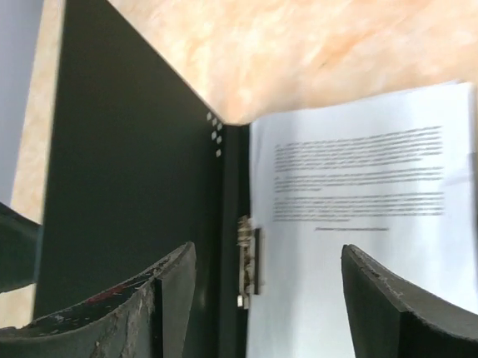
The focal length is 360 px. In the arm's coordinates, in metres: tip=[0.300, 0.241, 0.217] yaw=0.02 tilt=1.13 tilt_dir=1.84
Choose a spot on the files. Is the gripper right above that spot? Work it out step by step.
Files: at (365, 166)
Spot straight below the gripper: (376, 265)
Error right in the image ≈ -0.004 m
Error up in the image ≈ 0.092 m
Image right, in the arm's axes = (cos(yaw), sin(yaw)) = (cos(0.02), sin(0.02)) = (1.000, 0.020)
Image up, in the arm's axes = (-sin(yaw), cos(yaw)) = (-0.020, 1.000)
Move = error right × image right + error up × image up = -0.004 × (1.000, 0.020) + 0.092 × (-0.020, 1.000) = (-0.006, 0.092) m
Target = tip + move = (0.300, 0.241) + (-0.006, 0.092) = (0.294, 0.333) m
Length of the move = √((-0.006)² + 0.092²) = 0.092 m
Lined up (within 0.02 m)? 0.092 ≥ 0.02, so no
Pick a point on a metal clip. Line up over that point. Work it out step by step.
Metal clip: at (247, 260)
Spot straight below the gripper: (376, 265)
Error right in the image ≈ -0.135 m
Error up in the image ≈ 0.007 m
Image right, in the arm's axes = (cos(yaw), sin(yaw)) = (cos(0.02), sin(0.02)) = (1.000, 0.020)
Image up, in the arm's axes = (-sin(yaw), cos(yaw)) = (-0.020, 1.000)
Move = error right × image right + error up × image up = -0.135 × (1.000, 0.020) + 0.007 × (-0.020, 1.000) = (-0.135, 0.004) m
Target = tip + move = (0.300, 0.241) + (-0.135, 0.004) = (0.165, 0.245) m
Length of the move = √((-0.135)² + 0.004²) = 0.135 m
Lined up to begin with (within 0.02 m)? 0.135 ≥ 0.02, so no
